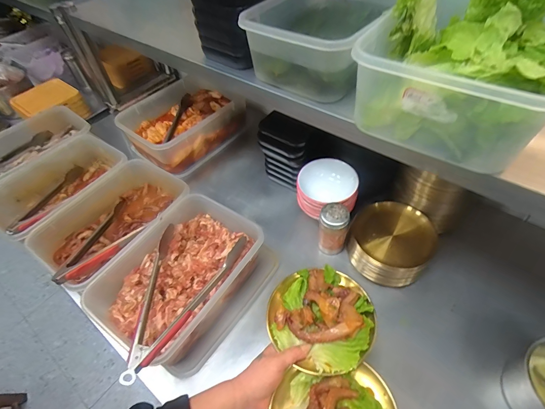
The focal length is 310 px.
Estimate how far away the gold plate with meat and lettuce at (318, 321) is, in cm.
47.3
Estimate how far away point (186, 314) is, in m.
0.527
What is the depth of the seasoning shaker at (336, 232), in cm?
66.0
